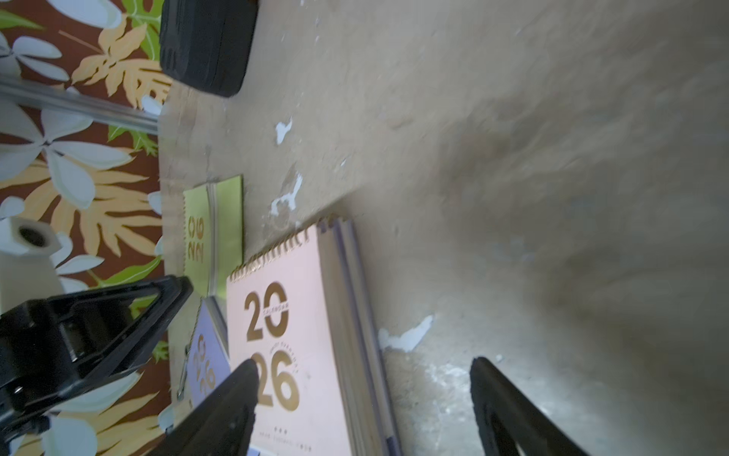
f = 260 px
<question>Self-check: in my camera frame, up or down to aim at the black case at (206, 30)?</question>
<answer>up</answer>
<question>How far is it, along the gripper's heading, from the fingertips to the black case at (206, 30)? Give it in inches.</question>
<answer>10.7 inches</answer>
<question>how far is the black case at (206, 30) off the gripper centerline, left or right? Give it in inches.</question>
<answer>left 6.8 inches</answer>
